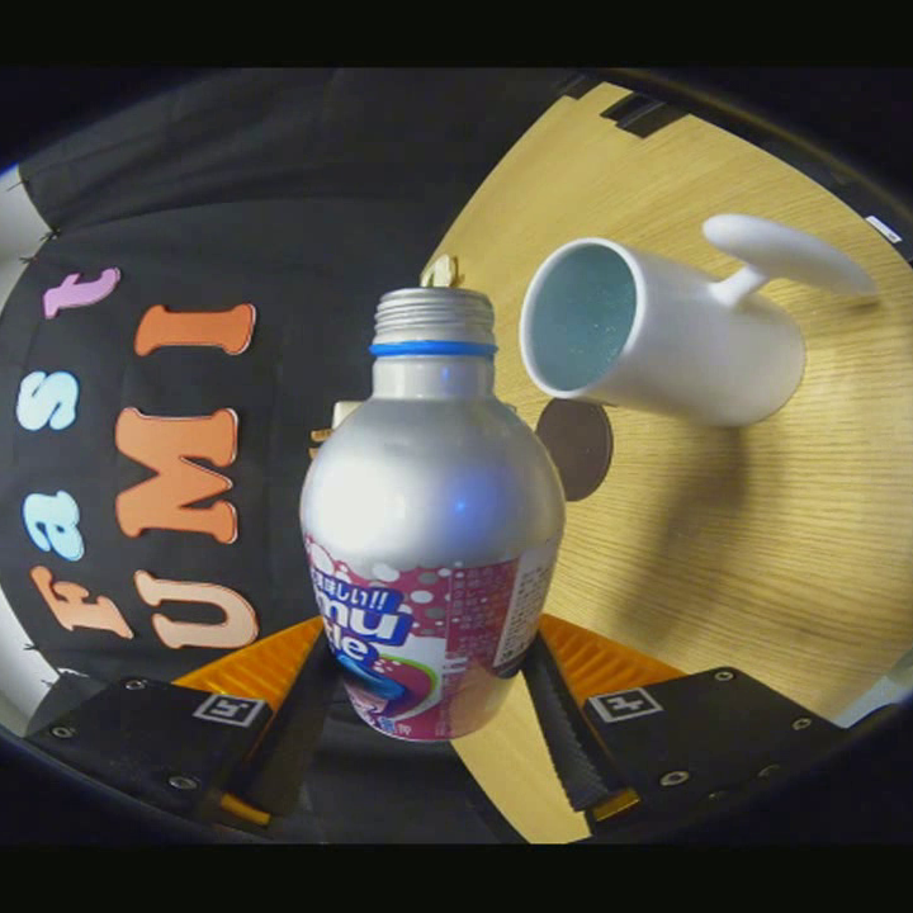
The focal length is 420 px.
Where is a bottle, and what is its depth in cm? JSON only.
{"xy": [430, 511], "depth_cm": 8.4}
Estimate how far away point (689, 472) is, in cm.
17.3
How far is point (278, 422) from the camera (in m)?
0.702
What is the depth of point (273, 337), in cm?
67.4
